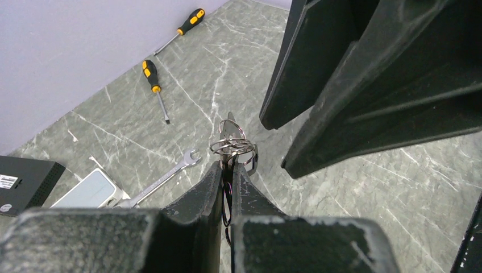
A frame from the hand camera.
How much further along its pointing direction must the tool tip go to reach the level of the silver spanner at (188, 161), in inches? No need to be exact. around 6 in
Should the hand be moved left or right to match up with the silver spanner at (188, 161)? left
